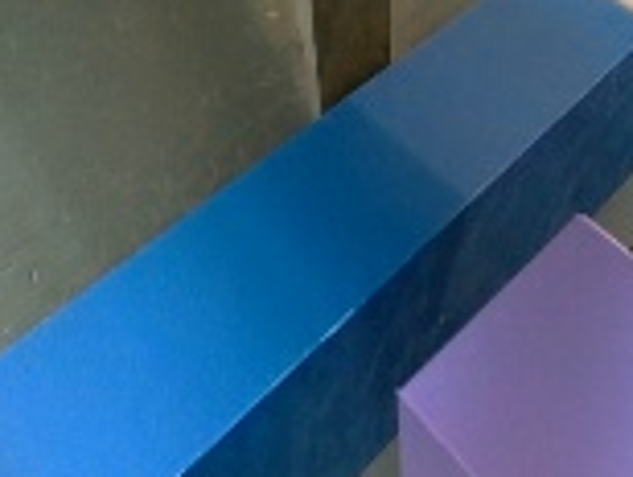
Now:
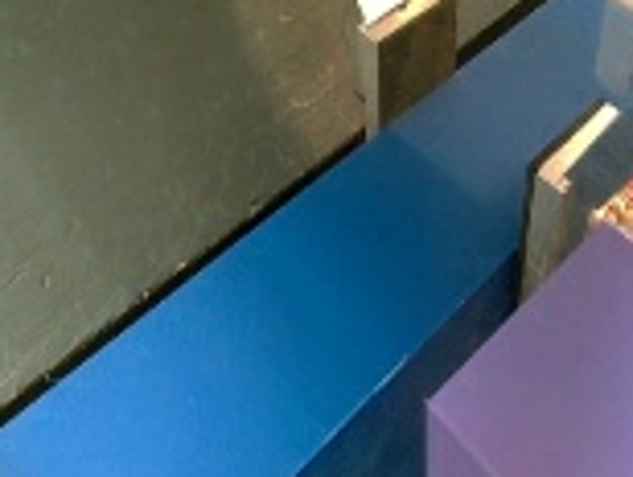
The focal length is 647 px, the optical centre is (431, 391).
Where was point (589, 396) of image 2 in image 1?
[559, 388]
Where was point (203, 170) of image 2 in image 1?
[191, 165]
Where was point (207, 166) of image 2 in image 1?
[196, 161]
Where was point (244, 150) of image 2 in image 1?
[233, 145]
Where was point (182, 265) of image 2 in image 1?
hidden
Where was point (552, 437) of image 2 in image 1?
[522, 428]
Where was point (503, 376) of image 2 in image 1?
[475, 368]
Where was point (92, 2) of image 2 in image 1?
out of view
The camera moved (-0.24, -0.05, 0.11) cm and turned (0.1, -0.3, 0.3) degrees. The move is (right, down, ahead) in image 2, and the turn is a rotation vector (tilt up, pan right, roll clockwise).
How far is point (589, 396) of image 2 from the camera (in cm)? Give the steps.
In image 1: (559, 388)
Lens distortion: small
Corrected for the turn = (559, 388) rotated by (-0.1, 0.3, -0.3) degrees = (563, 388)
Disparity in x = 563 - 589 = -26 px
Pixels from centre = 563 - 431 = 132 px
Depth = (focal length · move right - pixels from centre · move ahead) / disparity = (647 · (-0.24) - 132 · 0.11) / (-26) = (-155.28 - 14.52) / (-26) = -169.8 / (-26) = 6.5 cm
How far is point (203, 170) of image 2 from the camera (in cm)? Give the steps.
In image 1: (191, 165)
Lens distortion: small, but non-square pixels can throw off triangulation
Depth by eye ≈ 15.5 cm
